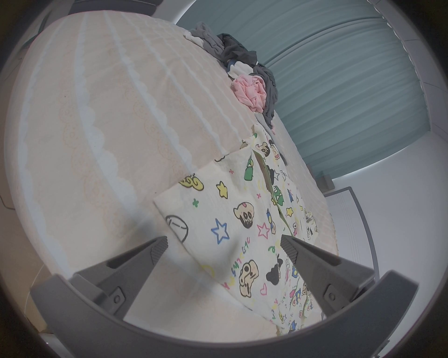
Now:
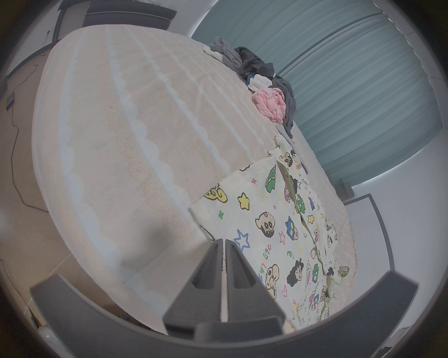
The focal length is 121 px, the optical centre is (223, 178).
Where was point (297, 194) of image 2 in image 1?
[275, 186]
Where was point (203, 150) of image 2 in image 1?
[158, 136]
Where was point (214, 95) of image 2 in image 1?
[183, 78]
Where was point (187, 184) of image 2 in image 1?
[134, 176]
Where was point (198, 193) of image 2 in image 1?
[147, 186]
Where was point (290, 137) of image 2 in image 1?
[270, 127]
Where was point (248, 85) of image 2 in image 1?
[228, 72]
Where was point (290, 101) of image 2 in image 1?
[271, 90]
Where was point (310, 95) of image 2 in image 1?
[294, 88]
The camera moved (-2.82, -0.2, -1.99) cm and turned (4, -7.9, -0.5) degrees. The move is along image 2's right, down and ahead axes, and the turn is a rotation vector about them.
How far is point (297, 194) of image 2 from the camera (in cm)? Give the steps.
Match in image 1: (275, 186)
Lens distortion: too large to triangulate
Depth: about 28.0 cm
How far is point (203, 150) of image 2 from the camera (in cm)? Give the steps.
Match in image 1: (158, 136)
Lens distortion: too large to triangulate
Depth: about 15.2 cm
